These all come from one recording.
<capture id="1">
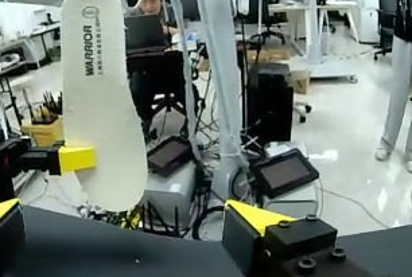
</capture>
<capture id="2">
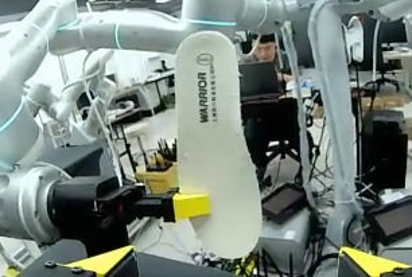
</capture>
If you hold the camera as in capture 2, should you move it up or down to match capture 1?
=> down
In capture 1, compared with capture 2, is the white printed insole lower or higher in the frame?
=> higher
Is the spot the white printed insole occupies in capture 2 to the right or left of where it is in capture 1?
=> right
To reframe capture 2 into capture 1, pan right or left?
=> right
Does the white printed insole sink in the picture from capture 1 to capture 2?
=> yes
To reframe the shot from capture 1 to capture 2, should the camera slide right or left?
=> left
